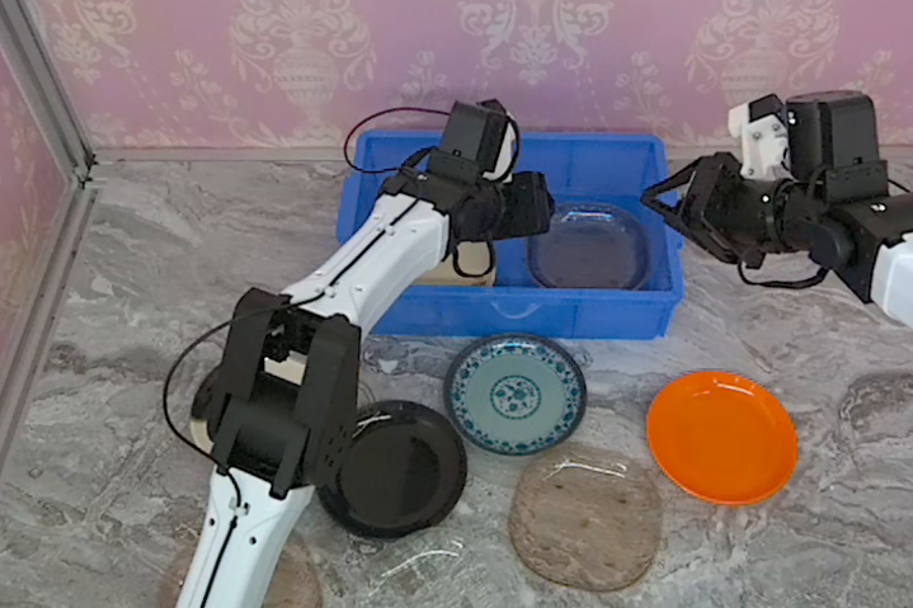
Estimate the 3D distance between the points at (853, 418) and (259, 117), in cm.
80.2
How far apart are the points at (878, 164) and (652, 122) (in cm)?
54.5
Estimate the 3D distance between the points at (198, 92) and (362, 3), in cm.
26.4
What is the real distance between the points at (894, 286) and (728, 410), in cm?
37.9
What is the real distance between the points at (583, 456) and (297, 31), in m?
0.595
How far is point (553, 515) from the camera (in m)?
0.925
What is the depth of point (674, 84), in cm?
119.0
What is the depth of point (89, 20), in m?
1.120
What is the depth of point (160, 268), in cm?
112.9
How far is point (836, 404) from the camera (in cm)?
100.4
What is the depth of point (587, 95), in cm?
120.2
